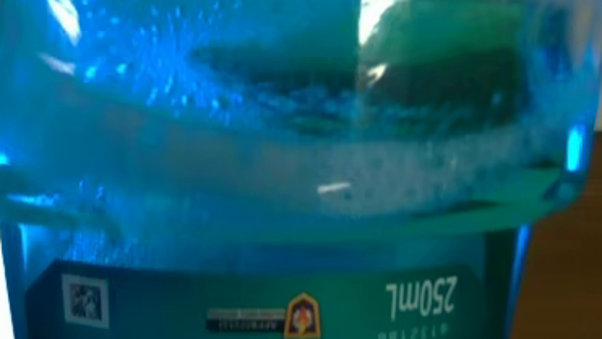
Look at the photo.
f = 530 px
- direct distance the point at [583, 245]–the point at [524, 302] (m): 0.044
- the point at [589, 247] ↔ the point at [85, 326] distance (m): 0.268
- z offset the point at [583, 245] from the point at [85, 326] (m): 0.211
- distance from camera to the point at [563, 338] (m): 0.246
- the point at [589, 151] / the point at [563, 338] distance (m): 0.092
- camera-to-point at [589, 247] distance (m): 0.268
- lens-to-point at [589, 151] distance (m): 0.272
